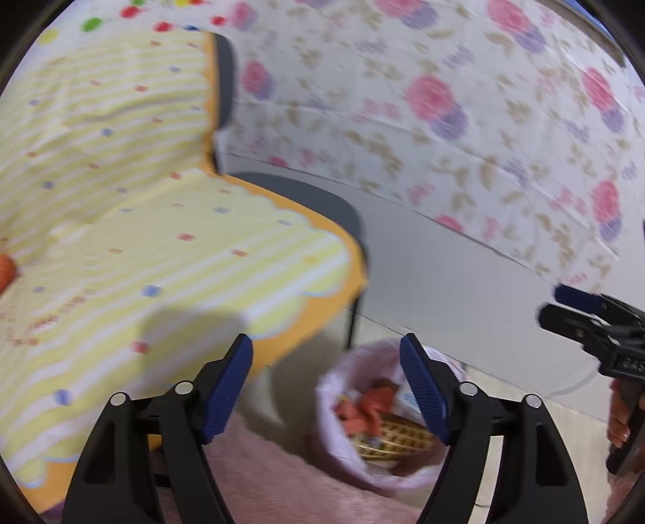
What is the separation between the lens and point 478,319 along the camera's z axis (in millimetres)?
610

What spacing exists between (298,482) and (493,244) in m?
0.60

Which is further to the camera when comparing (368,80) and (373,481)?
(368,80)

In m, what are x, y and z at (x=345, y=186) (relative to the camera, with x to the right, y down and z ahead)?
(0.054, -0.229, 0.613)

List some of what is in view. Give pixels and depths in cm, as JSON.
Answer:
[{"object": "bin", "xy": [327, 399], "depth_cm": 32.6}]

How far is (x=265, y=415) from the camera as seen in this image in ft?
1.75

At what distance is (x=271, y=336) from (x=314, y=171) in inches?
21.21

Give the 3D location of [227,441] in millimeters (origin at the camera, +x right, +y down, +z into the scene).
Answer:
(-108, 187, 217)

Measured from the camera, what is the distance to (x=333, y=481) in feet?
0.68

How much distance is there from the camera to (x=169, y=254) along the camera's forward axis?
0.23 metres

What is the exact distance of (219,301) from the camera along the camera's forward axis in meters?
0.20

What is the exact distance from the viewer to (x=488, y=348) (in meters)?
0.64

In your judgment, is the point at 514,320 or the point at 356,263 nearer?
the point at 356,263

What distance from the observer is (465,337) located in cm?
66.4

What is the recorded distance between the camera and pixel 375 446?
12.92 inches

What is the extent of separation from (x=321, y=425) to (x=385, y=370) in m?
0.20

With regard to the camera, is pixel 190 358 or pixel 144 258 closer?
pixel 190 358

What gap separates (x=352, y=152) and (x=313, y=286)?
444mm
